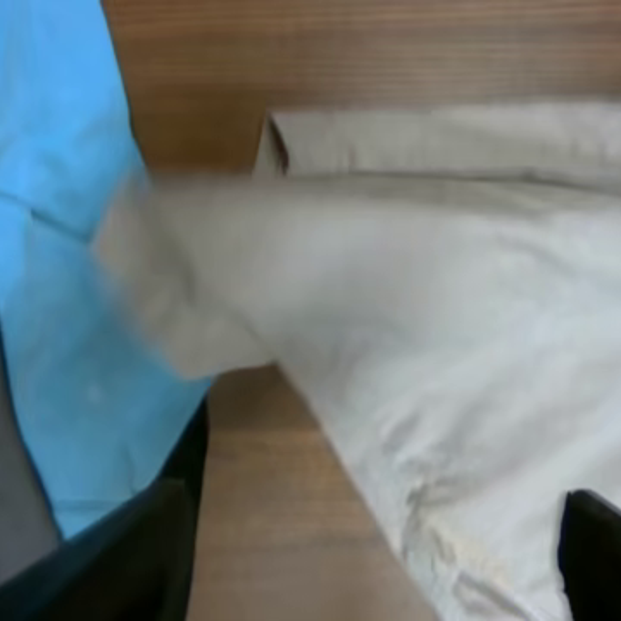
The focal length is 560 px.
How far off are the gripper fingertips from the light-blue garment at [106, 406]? about 23.7 cm
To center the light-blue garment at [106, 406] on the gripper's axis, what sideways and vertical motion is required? left by 14.0 cm; down by 9.8 cm
